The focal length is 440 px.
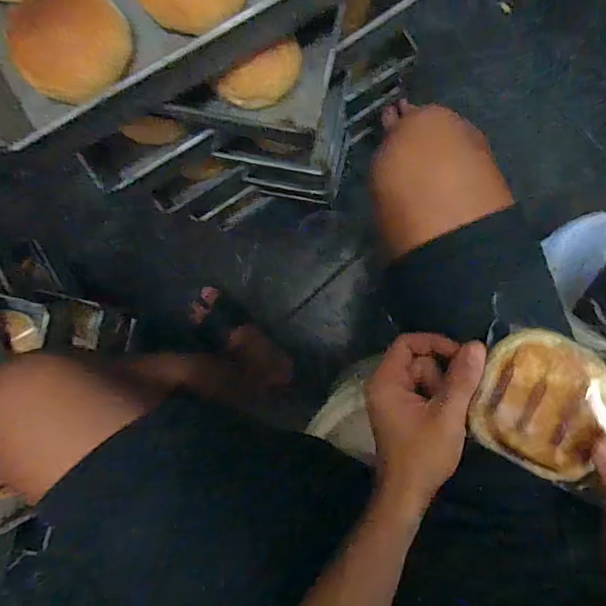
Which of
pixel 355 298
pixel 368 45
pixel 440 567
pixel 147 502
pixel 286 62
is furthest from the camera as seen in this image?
pixel 147 502

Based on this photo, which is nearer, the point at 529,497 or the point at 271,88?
the point at 529,497

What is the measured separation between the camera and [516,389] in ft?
0.989

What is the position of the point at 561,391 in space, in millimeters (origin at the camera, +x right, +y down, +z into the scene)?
(175, 60, 287)

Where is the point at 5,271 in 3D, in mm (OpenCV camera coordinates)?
(-435, -50, 710)

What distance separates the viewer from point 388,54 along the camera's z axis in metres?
0.571

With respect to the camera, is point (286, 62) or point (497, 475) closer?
point (497, 475)

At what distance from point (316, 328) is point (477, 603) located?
57.1 cm

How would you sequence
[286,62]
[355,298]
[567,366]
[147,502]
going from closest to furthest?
[567,366]
[286,62]
[355,298]
[147,502]

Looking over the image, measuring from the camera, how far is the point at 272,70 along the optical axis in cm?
43.6

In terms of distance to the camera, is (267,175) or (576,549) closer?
(576,549)

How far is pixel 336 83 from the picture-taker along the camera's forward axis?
0.524 meters

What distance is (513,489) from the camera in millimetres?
385

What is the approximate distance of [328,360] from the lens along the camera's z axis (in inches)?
34.92

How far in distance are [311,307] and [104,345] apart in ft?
1.229

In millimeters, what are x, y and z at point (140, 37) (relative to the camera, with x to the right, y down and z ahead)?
(-148, -245, 413)

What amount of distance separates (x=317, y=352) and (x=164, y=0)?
2.105 ft

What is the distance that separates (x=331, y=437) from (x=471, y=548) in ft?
0.602

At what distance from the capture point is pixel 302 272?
2.913ft

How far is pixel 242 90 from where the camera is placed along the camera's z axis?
44.0 cm

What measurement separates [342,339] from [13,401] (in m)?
0.521

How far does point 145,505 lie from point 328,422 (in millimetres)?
756

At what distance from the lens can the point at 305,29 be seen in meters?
0.422
